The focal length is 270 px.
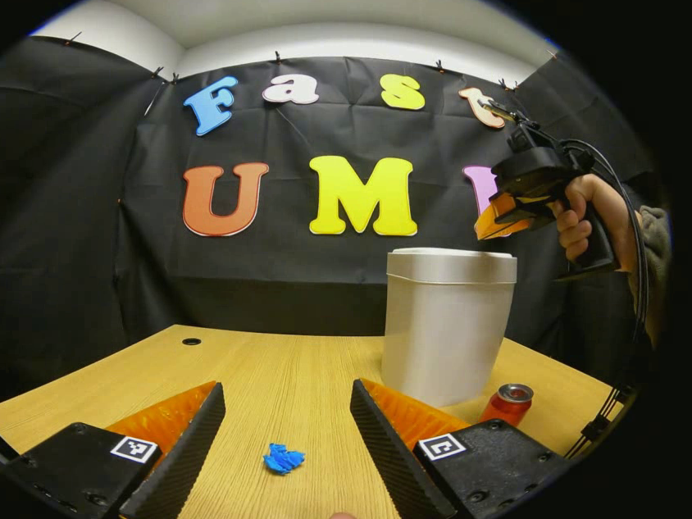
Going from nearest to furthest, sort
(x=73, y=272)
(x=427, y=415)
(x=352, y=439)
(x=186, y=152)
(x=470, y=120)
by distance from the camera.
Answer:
(x=427, y=415)
(x=352, y=439)
(x=73, y=272)
(x=186, y=152)
(x=470, y=120)

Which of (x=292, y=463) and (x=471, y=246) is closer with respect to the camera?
(x=292, y=463)

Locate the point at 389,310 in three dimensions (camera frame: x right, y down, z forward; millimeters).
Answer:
(86, 109, 494)

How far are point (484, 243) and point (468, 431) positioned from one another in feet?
3.07

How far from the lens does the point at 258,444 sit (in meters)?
0.25

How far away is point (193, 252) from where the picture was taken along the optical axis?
0.74 meters

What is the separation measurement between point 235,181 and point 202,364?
0.66m

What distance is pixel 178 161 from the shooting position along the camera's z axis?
0.76 m

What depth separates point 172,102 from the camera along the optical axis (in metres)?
0.77

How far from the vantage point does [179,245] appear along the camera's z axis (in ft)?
2.41

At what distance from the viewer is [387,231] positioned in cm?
85.8

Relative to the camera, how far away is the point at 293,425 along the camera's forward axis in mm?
310

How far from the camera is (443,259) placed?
13.69 inches

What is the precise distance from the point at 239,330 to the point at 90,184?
818 mm

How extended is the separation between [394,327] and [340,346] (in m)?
0.27

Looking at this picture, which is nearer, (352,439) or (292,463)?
(292,463)

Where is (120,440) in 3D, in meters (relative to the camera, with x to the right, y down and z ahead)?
(-0.075, 0.073, 0.044)

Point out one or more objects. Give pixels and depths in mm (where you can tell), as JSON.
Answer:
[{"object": "grey sleeve", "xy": [654, 231]}, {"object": "closed bin", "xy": [447, 329], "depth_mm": 351}]
